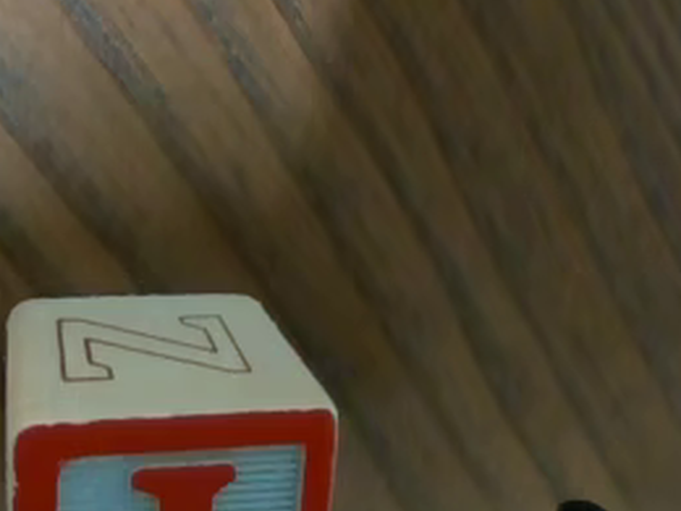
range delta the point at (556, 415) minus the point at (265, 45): 3.3 centimetres
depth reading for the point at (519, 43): 11.0 centimetres
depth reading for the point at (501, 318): 12.2 centimetres
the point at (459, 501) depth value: 12.9 centimetres
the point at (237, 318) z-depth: 9.8 centimetres
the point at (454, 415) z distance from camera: 12.4 centimetres
